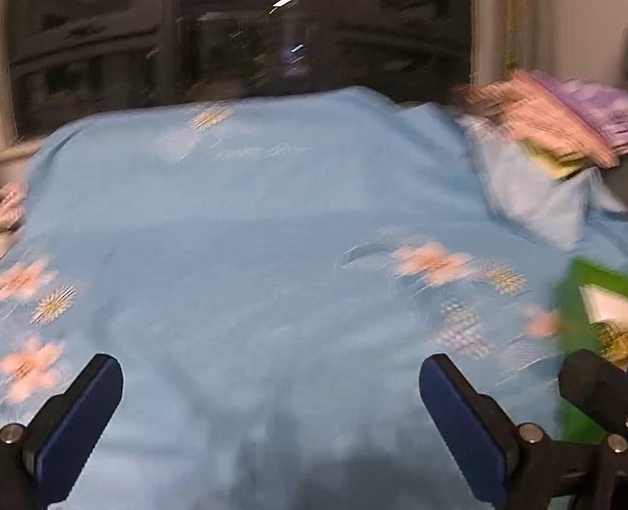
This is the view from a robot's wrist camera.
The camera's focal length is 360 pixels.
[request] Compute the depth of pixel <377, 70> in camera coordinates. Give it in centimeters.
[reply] 122.2
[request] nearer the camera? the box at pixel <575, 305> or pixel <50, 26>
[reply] box at pixel <575, 305>
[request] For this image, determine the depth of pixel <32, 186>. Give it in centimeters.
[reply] 49.1
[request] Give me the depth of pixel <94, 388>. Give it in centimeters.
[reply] 7.6
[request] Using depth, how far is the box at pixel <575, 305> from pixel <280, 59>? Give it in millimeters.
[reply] 1147
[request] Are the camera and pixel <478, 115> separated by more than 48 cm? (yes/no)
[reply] Yes.
